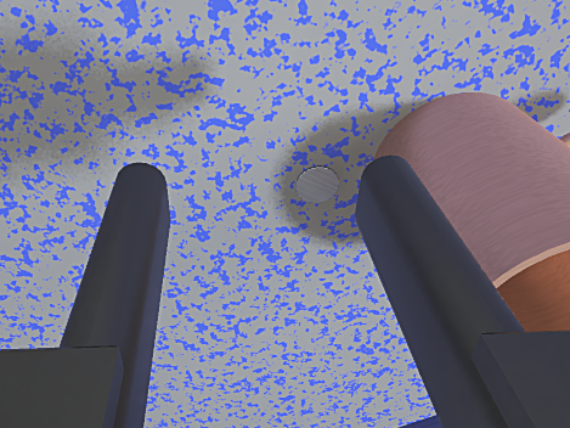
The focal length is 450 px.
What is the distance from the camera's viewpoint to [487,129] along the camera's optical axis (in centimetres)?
19.2

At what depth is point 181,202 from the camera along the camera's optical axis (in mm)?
241

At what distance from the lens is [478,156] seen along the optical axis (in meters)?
0.182

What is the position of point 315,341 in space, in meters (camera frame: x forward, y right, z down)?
(0.323, 0.019, 0.086)

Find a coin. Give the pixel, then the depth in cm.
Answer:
[317, 184], 24.1 cm

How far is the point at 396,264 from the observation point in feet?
0.311

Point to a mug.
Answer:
(543, 212)

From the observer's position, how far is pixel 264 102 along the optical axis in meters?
0.212

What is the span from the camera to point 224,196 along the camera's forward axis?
0.793ft

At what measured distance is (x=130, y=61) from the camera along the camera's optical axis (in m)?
0.191

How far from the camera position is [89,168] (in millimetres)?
222

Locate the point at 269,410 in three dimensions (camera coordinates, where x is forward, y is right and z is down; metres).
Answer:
(0.370, -0.014, 0.152)
